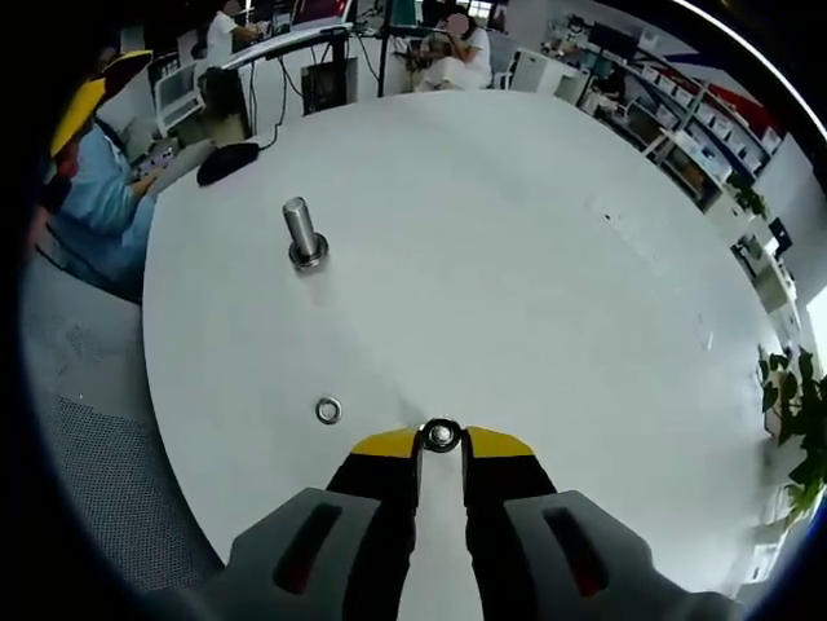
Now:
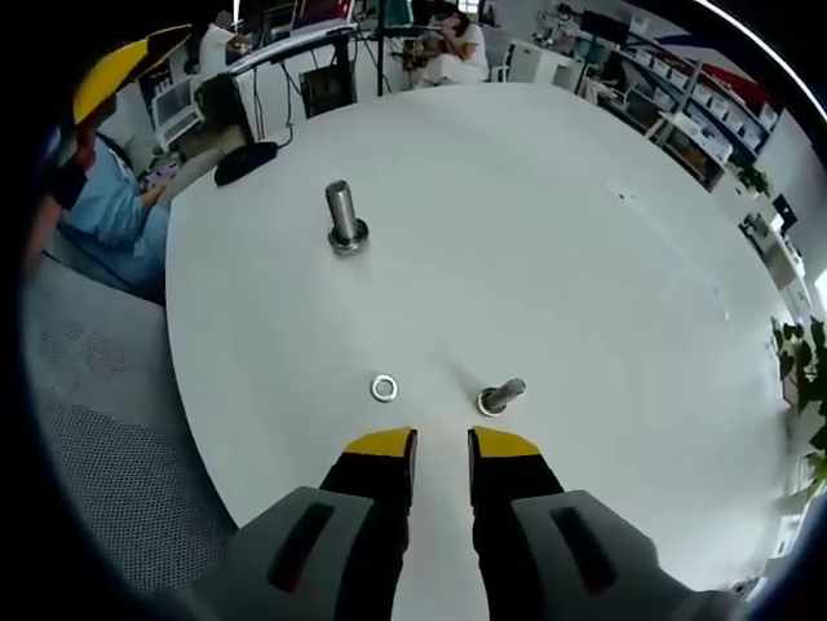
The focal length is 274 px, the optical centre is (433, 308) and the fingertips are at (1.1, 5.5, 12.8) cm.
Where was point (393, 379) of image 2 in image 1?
[338, 401]
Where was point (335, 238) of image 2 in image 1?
[295, 254]
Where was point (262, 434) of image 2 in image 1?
[223, 445]
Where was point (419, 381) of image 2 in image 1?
[366, 404]
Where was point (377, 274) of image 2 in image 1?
[334, 293]
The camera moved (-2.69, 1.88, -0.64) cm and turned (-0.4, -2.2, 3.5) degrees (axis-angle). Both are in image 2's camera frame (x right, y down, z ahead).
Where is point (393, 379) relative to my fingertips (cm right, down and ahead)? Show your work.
Same point in image 1: (338, 401)
Lens distortion: too large to triangulate
Depth by eye ≈ 18.3 cm
Right of the camera ≈ -2.8 cm
Down from the camera ≈ 4.9 cm
From the fingertips = (right, down, depth) - fingertips = (-2.8, 4.9, 18.3) - (1.1, 5.5, 12.8) = (-3.9, -0.6, 5.5) cm
Between the fingers? no
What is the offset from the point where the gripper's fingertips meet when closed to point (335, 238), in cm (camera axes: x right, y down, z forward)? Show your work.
Same point in image 1: (295, 254)
Lens distortion: too large to triangulate
Depth by eye ≈ 22.1 cm
Right of the camera ≈ -8.5 cm
Down from the camera ≈ -6.0 cm
From the fingertips = (right, down, depth) - fingertips = (-8.5, -6.0, 22.1) - (1.1, 5.5, 12.8) = (-9.6, -11.5, 9.3) cm
Between the fingers? no
